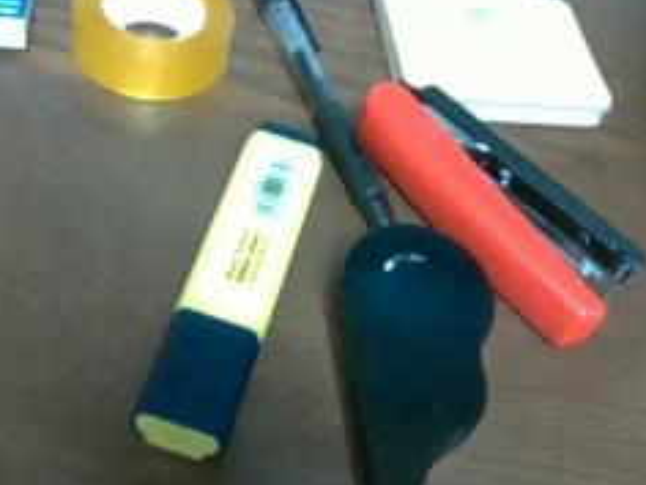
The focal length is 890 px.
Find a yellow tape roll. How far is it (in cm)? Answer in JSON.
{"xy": [151, 9], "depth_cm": 31.1}
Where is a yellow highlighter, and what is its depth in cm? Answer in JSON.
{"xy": [187, 406], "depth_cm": 21.7}
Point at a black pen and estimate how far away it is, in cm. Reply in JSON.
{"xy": [277, 6], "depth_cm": 33.3}
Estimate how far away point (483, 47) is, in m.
0.334
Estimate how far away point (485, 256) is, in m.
0.271
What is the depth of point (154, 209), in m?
0.274
